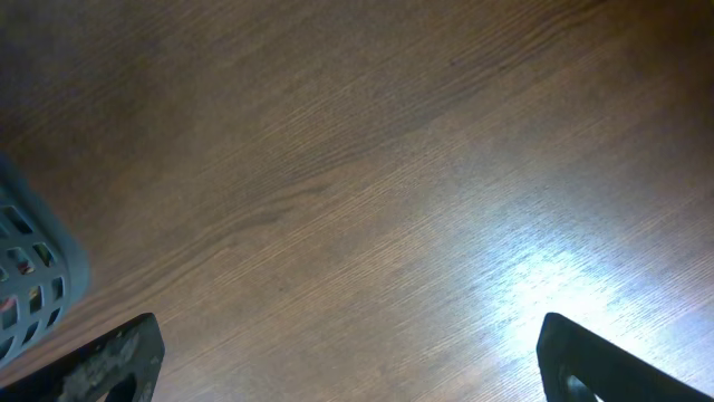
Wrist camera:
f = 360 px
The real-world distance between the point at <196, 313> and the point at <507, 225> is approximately 0.30 m.
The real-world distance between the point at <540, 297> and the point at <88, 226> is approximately 0.42 m.
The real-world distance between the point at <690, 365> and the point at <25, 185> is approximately 0.64 m.
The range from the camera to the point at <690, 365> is 0.35 m.
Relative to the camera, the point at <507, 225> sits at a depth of 0.33 m.
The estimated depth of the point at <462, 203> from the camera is 0.33 m.
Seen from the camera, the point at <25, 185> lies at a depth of 0.31 m.
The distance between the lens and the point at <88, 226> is 0.33 m.
